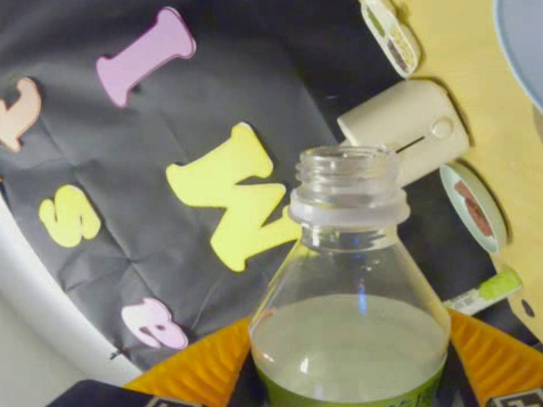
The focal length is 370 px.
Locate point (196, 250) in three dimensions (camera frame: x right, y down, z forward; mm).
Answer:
(-189, 136, 894)

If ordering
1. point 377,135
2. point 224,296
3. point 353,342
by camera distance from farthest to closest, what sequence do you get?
point 224,296 → point 377,135 → point 353,342

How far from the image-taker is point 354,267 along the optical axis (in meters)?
0.10

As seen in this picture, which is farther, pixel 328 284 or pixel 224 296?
pixel 224 296

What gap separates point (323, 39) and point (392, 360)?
0.74 meters

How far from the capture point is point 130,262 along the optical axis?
3.085ft

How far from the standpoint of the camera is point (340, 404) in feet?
0.29

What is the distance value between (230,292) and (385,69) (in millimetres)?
710

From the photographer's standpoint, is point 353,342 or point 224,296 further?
point 224,296

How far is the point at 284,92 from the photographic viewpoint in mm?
737

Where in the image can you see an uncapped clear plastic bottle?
(348,312)

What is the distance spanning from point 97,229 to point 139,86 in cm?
44.5

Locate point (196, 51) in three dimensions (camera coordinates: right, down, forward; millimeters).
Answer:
(-186, -383, 756)

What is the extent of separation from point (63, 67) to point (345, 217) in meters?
1.09

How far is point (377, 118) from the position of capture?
44.7cm

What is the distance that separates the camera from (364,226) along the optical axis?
97 millimetres

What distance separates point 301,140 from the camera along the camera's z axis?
0.76 m

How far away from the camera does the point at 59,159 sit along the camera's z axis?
0.93 m
